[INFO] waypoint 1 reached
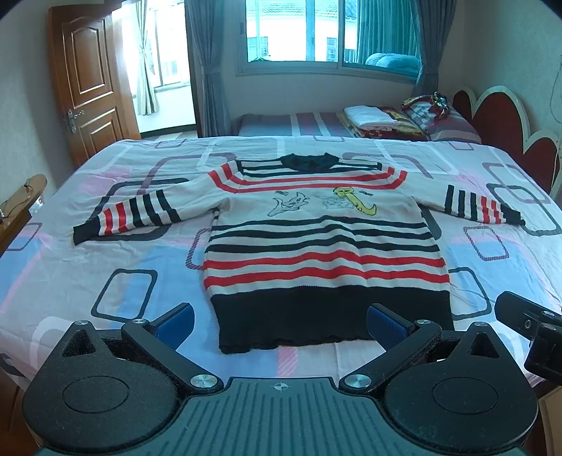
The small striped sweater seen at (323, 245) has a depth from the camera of 0.44 m.
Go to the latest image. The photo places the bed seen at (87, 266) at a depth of 0.40 m.
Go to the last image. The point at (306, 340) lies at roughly 0.32 m from the camera.
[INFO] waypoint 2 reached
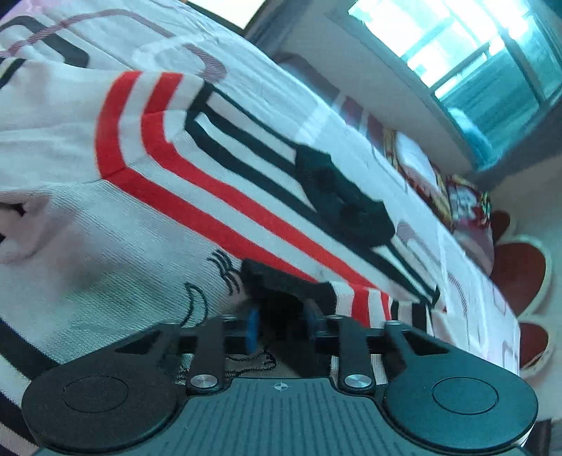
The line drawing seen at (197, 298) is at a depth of 0.13 m.
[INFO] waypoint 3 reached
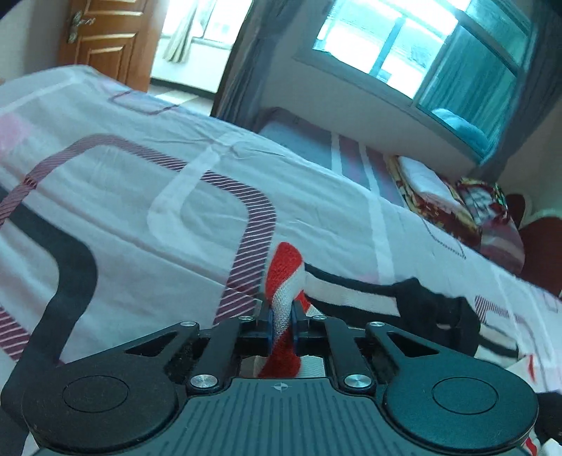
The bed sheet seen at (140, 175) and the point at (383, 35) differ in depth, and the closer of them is the bed sheet seen at (140, 175).
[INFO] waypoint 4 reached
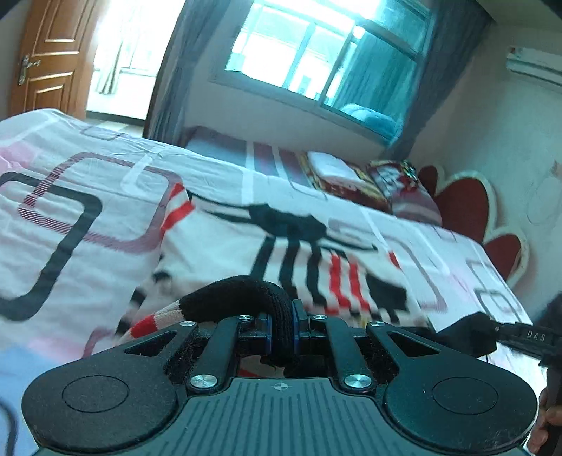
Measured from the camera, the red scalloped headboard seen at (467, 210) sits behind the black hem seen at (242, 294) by 1.49 m.
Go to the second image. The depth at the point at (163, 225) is 0.13 m.
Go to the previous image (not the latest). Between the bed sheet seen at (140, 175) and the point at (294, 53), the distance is 1.61 m.
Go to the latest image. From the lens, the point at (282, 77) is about 1.86 m away.
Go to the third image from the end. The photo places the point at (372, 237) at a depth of 0.26 m.
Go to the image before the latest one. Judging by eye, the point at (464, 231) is 1.17 m from the camera.
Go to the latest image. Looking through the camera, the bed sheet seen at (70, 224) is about 0.27 m away.
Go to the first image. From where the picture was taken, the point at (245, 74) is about 1.82 m away.
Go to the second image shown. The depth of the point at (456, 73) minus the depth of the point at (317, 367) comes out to 1.12 m.
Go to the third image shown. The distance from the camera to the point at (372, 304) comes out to 0.20 m.
